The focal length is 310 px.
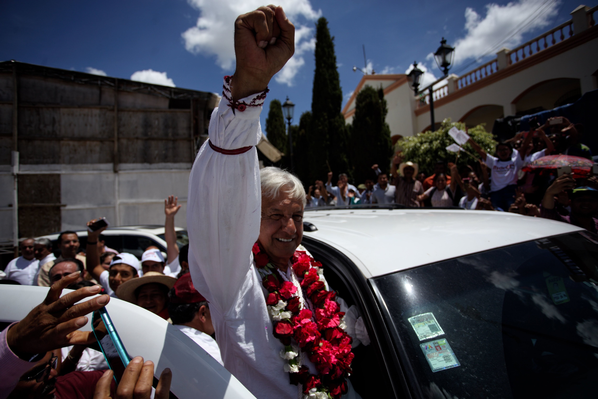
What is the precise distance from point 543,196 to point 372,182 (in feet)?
21.1

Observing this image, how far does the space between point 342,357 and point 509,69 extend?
14.3m

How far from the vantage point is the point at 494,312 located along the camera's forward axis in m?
1.39

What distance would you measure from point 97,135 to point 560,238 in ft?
35.1

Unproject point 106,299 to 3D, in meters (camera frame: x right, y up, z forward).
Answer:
(-0.64, -0.33, 1.01)

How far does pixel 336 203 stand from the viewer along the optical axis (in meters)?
8.17

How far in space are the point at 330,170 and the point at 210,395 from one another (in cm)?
1720

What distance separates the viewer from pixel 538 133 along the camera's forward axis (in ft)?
15.5

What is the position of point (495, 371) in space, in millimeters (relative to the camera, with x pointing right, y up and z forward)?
(780, -683, 1216)

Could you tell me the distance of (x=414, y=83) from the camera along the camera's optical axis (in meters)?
8.53

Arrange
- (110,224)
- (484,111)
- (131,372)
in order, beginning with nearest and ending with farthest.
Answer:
(131,372) → (110,224) → (484,111)

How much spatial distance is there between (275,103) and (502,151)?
2633cm

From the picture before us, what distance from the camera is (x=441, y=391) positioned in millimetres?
1136

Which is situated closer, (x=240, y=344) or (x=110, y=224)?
(x=240, y=344)

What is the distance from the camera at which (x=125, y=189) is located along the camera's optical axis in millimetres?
9180

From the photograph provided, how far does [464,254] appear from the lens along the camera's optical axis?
1568 millimetres

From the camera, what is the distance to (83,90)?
29.7 ft

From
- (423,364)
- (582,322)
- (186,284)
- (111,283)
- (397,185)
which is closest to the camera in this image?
(423,364)

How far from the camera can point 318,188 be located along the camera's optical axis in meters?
9.26

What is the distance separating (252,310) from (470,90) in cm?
1601

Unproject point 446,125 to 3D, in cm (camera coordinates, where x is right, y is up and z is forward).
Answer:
(506, 255, 1049)

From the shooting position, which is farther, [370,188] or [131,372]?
[370,188]

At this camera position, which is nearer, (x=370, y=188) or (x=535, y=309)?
(x=535, y=309)
